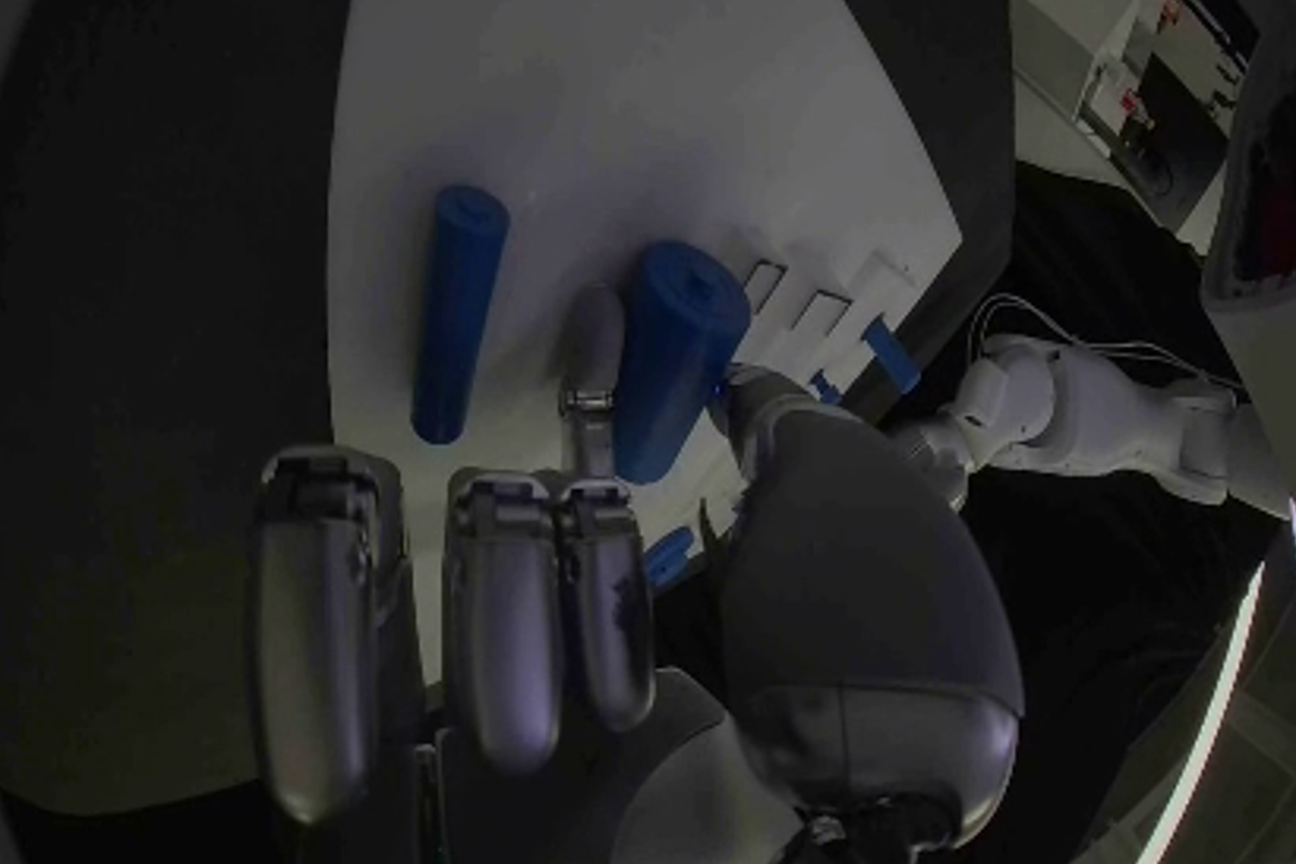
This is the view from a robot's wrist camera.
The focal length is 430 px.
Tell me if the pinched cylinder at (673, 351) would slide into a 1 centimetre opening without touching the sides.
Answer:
No
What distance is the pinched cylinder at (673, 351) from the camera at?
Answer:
Approx. 10.2 centimetres
